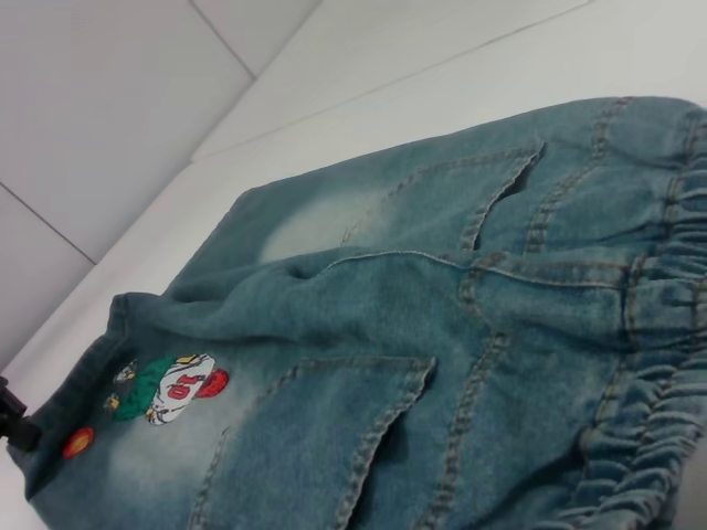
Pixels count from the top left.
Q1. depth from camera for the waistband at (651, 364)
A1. The scene depth at the waistband at (651, 364) is 24.0 cm.

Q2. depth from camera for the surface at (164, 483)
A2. The scene depth at the surface at (164, 483) is 40.1 cm.

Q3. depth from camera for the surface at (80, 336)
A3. The scene depth at the surface at (80, 336) is 72.1 cm.

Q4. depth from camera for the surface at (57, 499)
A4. The scene depth at the surface at (57, 499) is 48.2 cm.

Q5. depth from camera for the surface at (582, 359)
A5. The scene depth at the surface at (582, 359) is 26.0 cm.

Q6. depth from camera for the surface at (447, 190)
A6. The scene depth at the surface at (447, 190) is 42.4 cm.

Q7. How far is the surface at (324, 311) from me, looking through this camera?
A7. The z-distance from the camera to the surface at (324, 311) is 37.0 cm.

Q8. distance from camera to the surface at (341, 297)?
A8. The surface at (341, 297) lies at roughly 36.6 cm from the camera.

